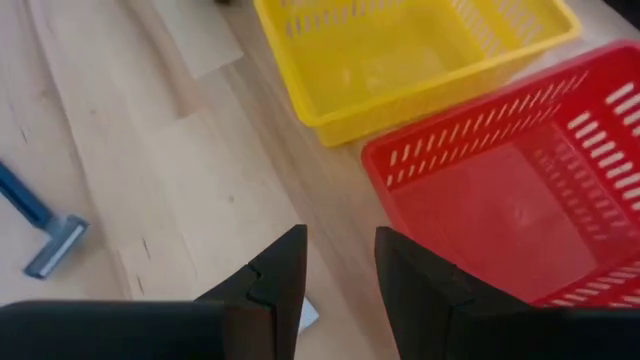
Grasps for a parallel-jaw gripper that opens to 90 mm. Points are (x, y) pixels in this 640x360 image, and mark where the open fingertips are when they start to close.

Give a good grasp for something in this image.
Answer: [[50, 233], [87, 265]]

